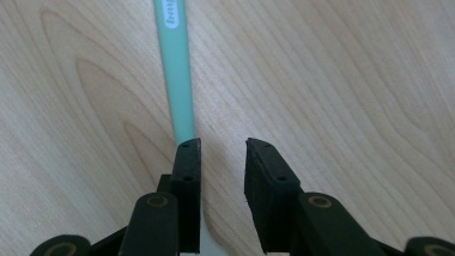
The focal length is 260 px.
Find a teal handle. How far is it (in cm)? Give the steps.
Pixel: (176, 62)
Opposite edges: (164, 72), (189, 70)
Span in the image = √((189 − 164)² + (72 − 70)²) = 25 px
Real span ≈ 1.3 cm
Depth = focal length × real span ÷ span in the image = 260 × 1.3 ÷ 25 = 13.5 cm
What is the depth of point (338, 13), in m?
0.140
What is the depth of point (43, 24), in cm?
12.8
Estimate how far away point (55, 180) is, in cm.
13.1
